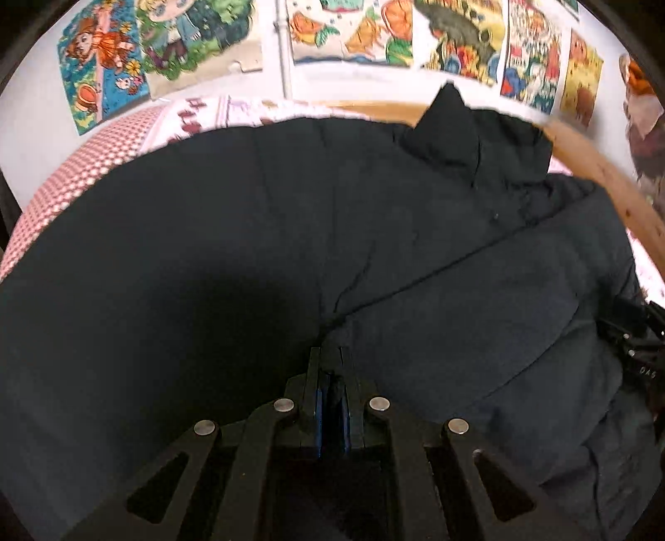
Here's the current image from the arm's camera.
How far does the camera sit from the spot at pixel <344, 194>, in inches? 6.9 inches
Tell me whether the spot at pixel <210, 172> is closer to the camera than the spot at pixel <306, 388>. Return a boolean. False
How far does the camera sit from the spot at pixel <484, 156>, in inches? 8.9 inches
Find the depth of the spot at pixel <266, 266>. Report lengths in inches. 5.2 inches
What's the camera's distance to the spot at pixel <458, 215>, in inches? 7.5 inches
